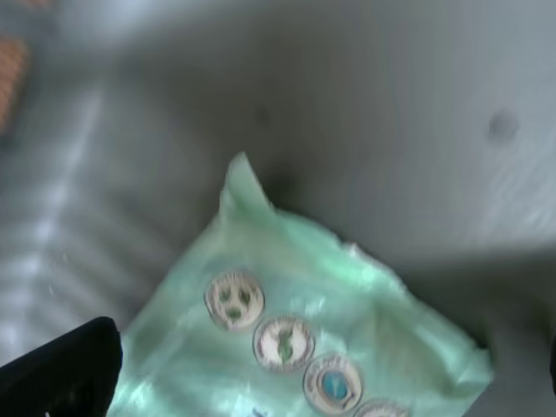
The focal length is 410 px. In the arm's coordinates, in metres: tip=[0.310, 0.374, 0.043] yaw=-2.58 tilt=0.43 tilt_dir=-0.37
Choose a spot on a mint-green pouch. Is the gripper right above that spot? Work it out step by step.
Mint-green pouch: pixel (283, 333)
Where the gripper would land: (333, 331)
Error right in the picture ≈ -0.013 m
Error up in the picture ≈ -0.001 m
Picture right, in the arm's axes = (cos(yaw), sin(yaw)) = (cos(-2.58), sin(-2.58)) = (-0.846, -0.533)
Picture up, in the arm's axes = (-sin(yaw), cos(yaw)) = (0.533, -0.846)
Move = error right · picture right + error up · picture up = -0.013 · (-0.846, -0.533) + (-0.001) · (0.533, -0.846) = (0.010, 0.008) m
Target = tip + move = (0.310, 0.374) + (0.010, 0.008) = (0.320, 0.382) m
Length of the move = √(0.010² + 0.008²) = 0.013 m
Lined up (within 0.02 m)? 0.013 < 0.02, so yes
